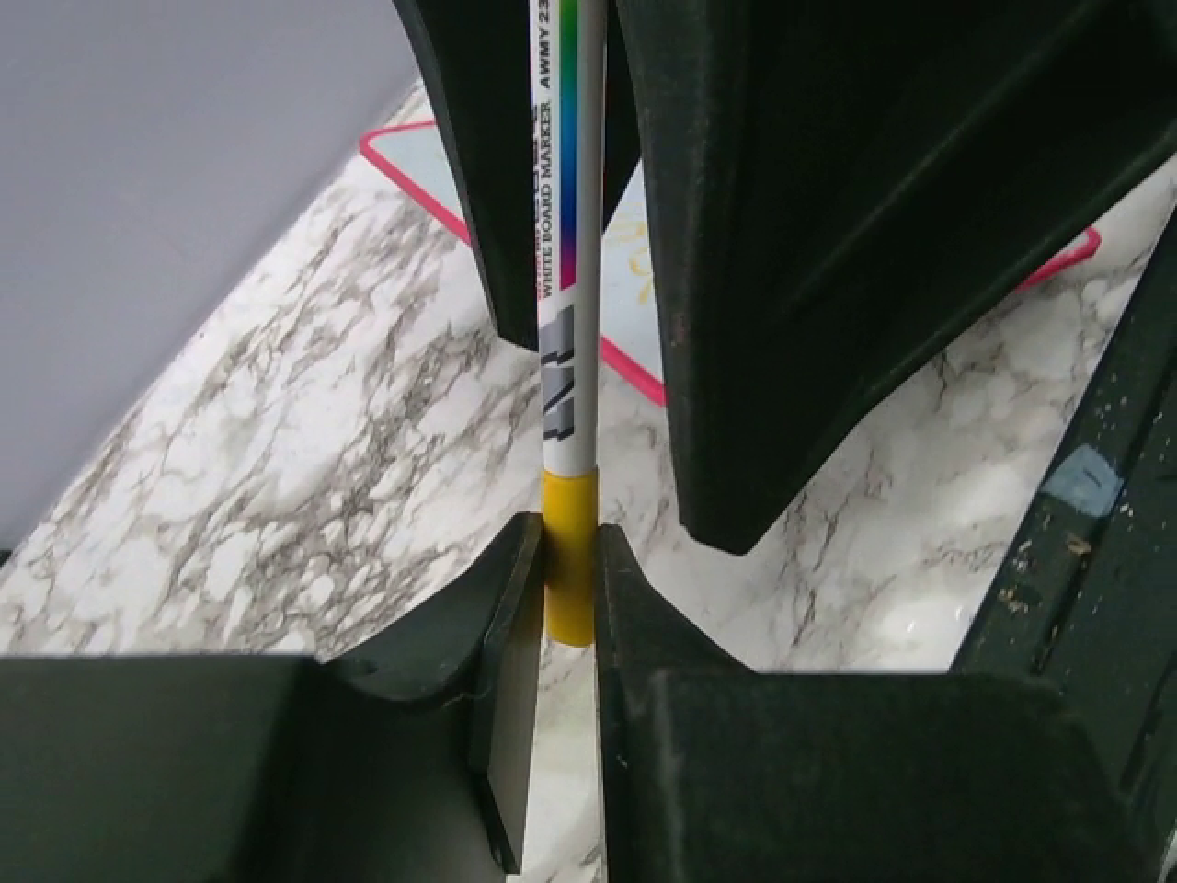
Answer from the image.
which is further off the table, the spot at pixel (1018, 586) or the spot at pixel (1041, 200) spot at pixel (1041, 200)
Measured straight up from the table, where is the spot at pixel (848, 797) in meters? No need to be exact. 0.34
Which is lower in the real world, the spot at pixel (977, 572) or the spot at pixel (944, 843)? spot at pixel (977, 572)
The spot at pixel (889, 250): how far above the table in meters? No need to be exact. 0.31
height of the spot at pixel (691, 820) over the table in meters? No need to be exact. 0.34
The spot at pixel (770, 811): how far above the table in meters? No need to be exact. 0.34
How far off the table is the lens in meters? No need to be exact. 0.38
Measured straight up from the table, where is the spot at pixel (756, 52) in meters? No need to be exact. 0.34
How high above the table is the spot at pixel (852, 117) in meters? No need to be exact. 0.32
